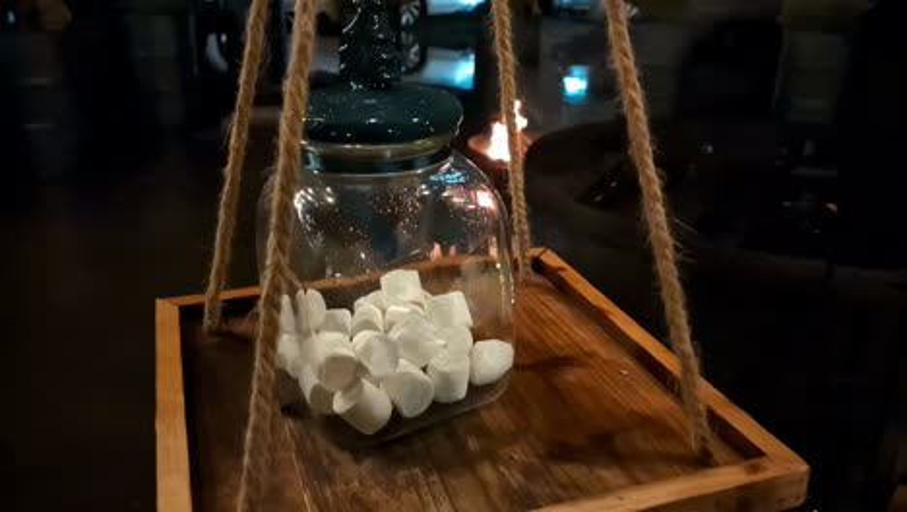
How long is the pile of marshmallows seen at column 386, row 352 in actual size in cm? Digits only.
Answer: 14.3
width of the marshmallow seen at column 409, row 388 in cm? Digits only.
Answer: 2.5
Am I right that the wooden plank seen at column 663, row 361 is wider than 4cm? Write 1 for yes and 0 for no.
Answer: 0
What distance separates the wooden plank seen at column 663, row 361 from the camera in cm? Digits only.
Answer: 69.4
